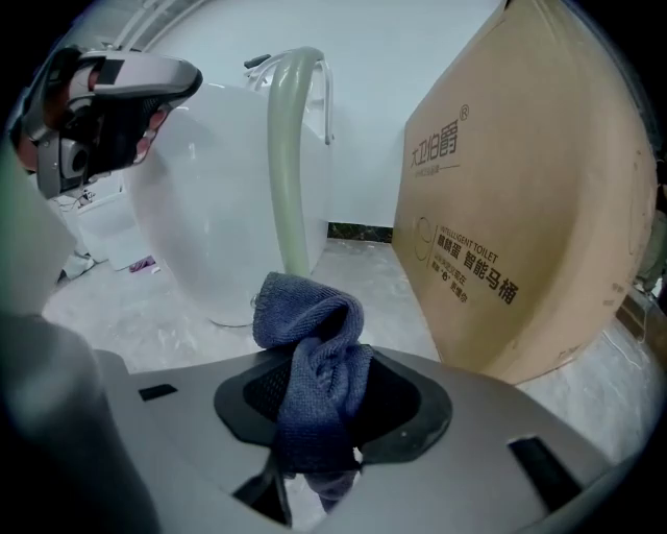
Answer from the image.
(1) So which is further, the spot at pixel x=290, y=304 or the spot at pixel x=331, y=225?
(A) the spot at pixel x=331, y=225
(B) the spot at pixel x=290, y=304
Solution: A
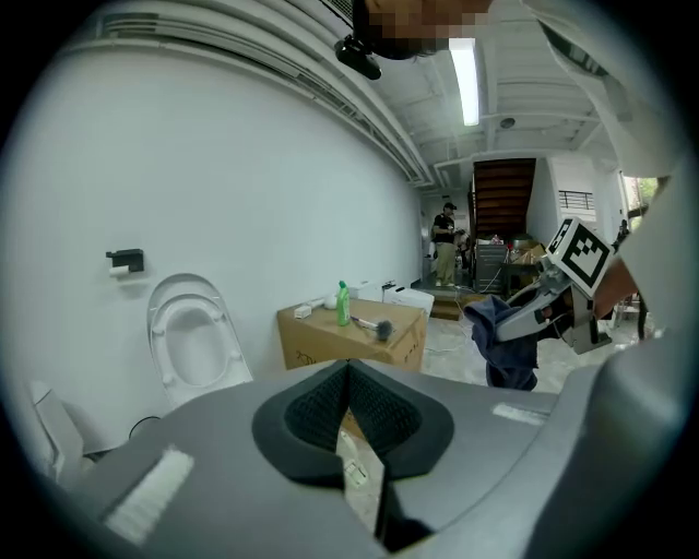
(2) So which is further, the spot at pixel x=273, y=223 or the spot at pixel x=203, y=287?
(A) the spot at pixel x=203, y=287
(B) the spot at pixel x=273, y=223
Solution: B
